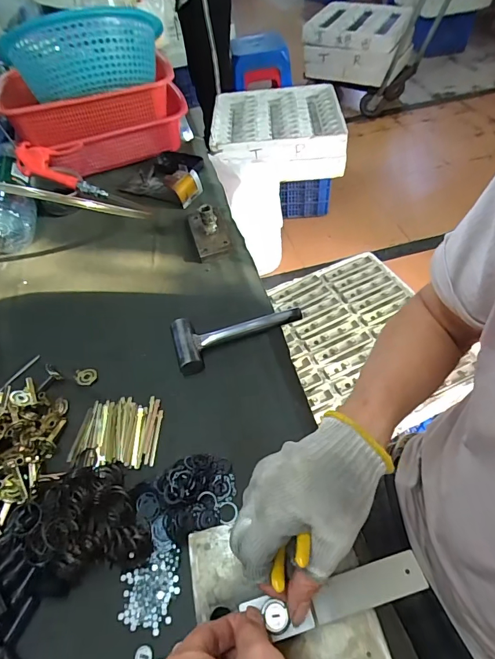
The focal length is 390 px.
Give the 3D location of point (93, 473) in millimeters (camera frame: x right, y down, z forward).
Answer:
(-170, 159, 434)

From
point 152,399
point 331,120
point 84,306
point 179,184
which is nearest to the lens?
point 152,399

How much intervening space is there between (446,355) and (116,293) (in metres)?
0.487

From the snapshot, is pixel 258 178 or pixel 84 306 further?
pixel 258 178

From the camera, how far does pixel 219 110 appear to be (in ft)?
5.753

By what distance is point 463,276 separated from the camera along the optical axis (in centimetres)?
35.8

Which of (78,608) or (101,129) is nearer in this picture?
(78,608)

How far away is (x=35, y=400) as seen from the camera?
0.498 meters

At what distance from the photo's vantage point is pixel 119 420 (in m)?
0.484

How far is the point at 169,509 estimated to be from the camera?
15.92 inches

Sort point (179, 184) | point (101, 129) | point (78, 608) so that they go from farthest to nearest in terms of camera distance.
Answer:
1. point (101, 129)
2. point (179, 184)
3. point (78, 608)

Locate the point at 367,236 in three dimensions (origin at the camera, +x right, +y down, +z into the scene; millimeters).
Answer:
(544, -422, 1778)

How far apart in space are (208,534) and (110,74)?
76.5cm

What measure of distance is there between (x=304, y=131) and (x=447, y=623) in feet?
5.442

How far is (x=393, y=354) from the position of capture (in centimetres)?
40.1

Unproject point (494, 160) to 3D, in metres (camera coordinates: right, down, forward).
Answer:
(1.371, -0.941, 2.184)

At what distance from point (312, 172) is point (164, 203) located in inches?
41.02

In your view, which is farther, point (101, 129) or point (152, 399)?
point (101, 129)

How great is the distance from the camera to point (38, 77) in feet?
2.349

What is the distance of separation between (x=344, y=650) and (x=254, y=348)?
327 millimetres

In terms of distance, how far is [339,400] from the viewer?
909 mm

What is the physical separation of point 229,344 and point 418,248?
1511 millimetres

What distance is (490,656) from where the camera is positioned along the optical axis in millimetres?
403
